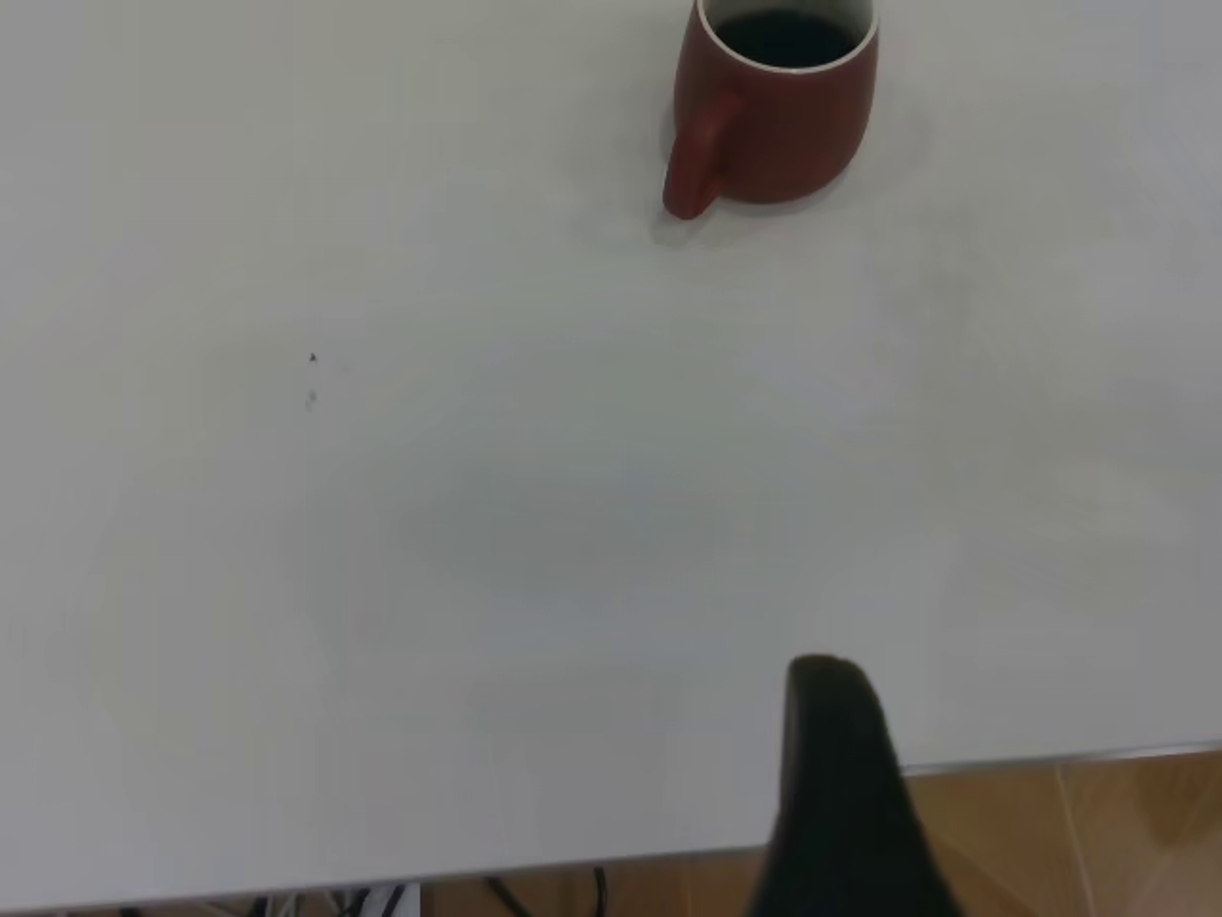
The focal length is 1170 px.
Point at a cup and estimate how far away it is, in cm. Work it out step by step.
Position in the image: (772, 125)
Endpoints: (673, 109), (869, 109)
Span in pixels = 869 - 673 = 196 px
Actual span ≈ 9.2 cm
Depth = focal length × actual span / span in pixels = 1170 × 9.2 / 196 = 54.9 cm
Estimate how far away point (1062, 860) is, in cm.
132.0
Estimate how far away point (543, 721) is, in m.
0.476
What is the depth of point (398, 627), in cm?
49.4
